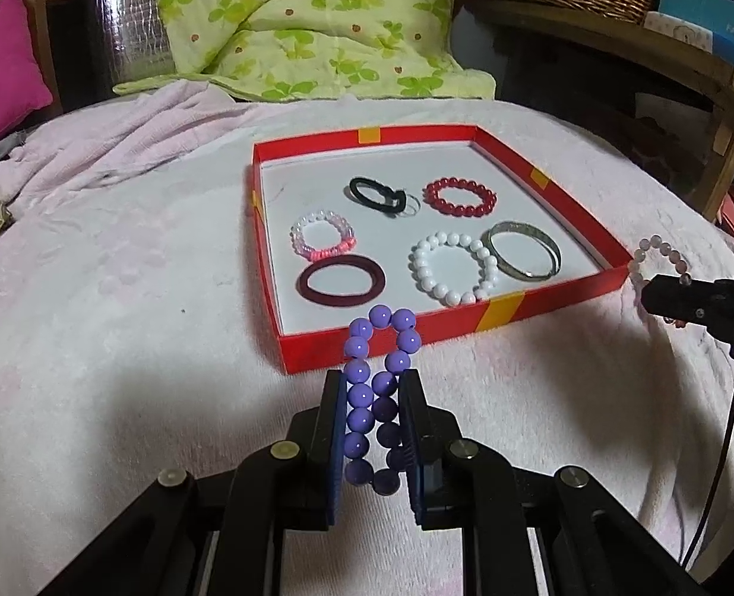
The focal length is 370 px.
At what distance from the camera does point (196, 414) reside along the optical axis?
173 millimetres

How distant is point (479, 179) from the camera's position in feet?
1.133

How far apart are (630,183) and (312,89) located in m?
0.574

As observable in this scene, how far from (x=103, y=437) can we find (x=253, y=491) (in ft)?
0.529

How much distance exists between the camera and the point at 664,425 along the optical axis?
162 mm

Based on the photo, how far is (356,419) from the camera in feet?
0.377

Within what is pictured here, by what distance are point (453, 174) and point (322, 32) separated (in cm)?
60.2

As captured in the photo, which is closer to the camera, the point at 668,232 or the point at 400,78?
the point at 668,232

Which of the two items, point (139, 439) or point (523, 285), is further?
point (523, 285)

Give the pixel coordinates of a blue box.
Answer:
[724, 28]

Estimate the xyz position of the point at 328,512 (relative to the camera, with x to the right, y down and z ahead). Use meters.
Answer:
(-0.008, 0.045, 0.067)

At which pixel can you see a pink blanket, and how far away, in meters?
(101, 355), 0.193 meters

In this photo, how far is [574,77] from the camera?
2.726ft

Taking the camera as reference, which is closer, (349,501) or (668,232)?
(349,501)

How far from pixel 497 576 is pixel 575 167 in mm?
517

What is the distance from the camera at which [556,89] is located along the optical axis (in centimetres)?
88.1

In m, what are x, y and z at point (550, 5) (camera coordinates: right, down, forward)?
(0.394, -0.620, 0.513)

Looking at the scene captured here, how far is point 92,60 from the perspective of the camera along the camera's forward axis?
610mm

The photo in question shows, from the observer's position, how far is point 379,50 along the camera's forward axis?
2.277 ft

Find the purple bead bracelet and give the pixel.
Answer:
(377, 396)
